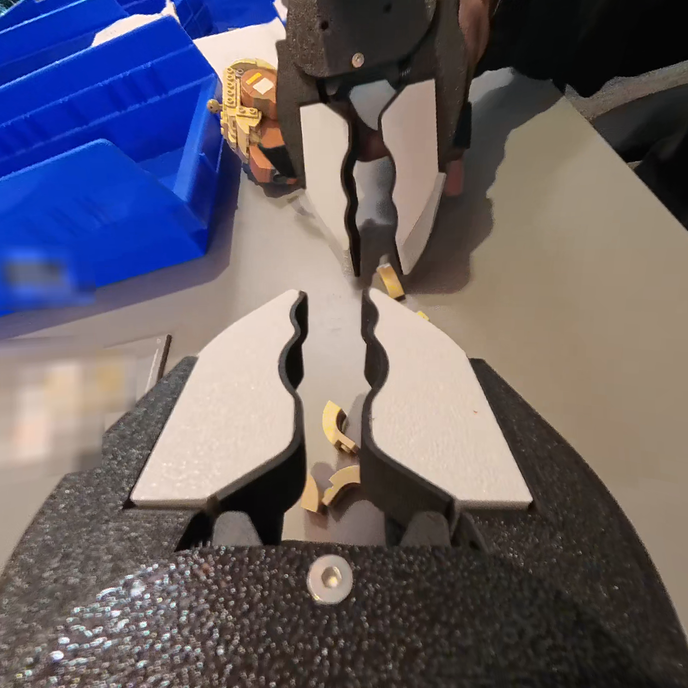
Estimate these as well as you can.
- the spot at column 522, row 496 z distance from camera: 2.6 inches
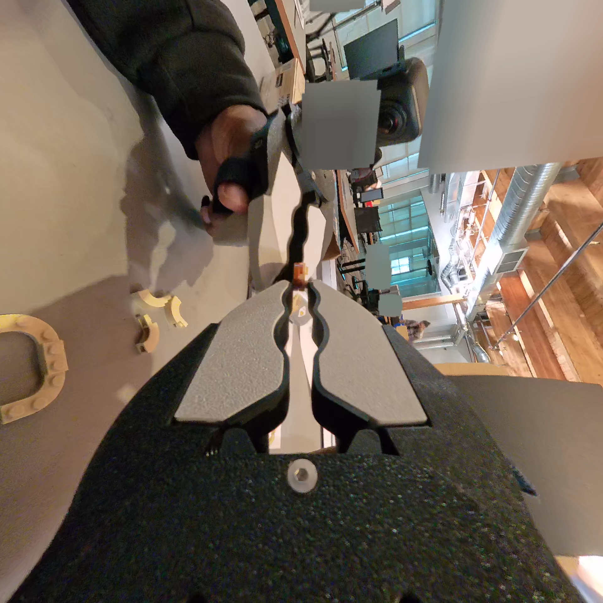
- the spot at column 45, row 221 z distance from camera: 5.5 inches
